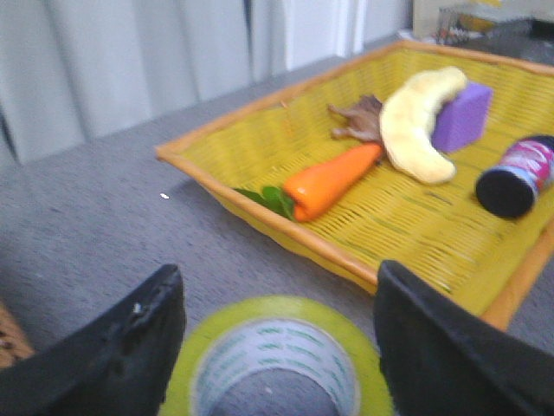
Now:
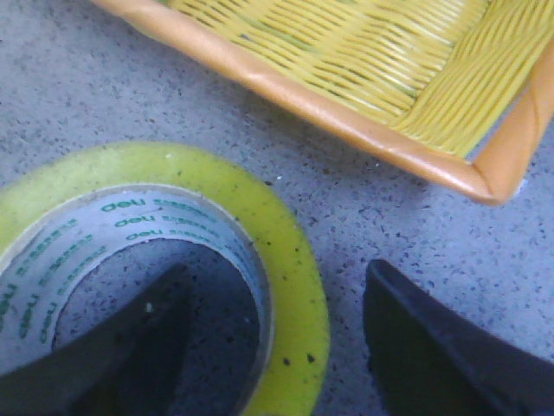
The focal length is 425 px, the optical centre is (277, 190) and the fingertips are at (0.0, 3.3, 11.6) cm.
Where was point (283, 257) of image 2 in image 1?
[364, 364]
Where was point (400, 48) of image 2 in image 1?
[440, 263]
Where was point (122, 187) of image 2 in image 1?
[272, 317]
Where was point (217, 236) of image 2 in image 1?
[320, 360]
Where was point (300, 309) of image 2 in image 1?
[375, 394]
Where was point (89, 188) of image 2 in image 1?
[255, 316]
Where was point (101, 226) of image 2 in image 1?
[252, 346]
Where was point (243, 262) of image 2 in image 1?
[336, 375]
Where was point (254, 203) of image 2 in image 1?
[347, 332]
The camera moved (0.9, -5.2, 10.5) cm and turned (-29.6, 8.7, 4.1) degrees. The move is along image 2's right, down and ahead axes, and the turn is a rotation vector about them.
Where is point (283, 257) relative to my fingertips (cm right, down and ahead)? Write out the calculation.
Same point in image 1: (364, 364)
Lens distortion: small
Without the rotation = (364, 364) rotated by (29.6, -8.7, -4.1) degrees = (297, 130)
Parallax in y = 130 - 257 = -127 px
Pixels from centre = 130 - 190 = -60 px
Depth = (focal length * move down - pixels from centre * move ahead) / parallax = (425 * (-5.2) - (-60) * 10.5) / (-127) = (-2210 - (-630)) / (-127) = -1580 / (-127) = 12.4 cm
Right of the camera = (x - centre x) * depth / focal length = (283 - 277) * 12.4 / 425 = 0.2 cm
Down from the camera = (y - centre y) * depth / focal length = (257 - 190) * 12.4 / 425 = 2.0 cm
From the fingertips = (right, down, depth) - fingertips = (0.2, 2.0, 12.4) - (0.0, 3.3, 11.6) = (0.2, -1.3, 0.8) cm
Would closing now pinch that exact spot? maybe
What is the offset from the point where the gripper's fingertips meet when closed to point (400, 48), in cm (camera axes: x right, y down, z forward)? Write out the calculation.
Same point in image 1: (440, 263)
Lens distortion: small
Without the rotation = (440, 263) rotated by (29.6, -8.7, -4.1) degrees = (372, 28)
Parallax in x = 372 - 400 = -28 px
Pixels from centre = 372 - 277 = 95 px
Depth = (focal length * move right - pixels from centre * move ahead) / parallax = (425 * 0.9 - 95 * 10.5) / (-28) = (382.5 - 997.5) / (-28) = -615 / (-28) = 22.0 cm
Right of the camera: about 6.3 cm
Down from the camera: about -7.2 cm
From the fingertips = (right, down, depth) - fingertips = (6.3, -7.2, 22.0) - (0.0, 3.3, 11.6) = (6.3, -10.5, 10.4) cm
Would closing now pinch that exact spot? no
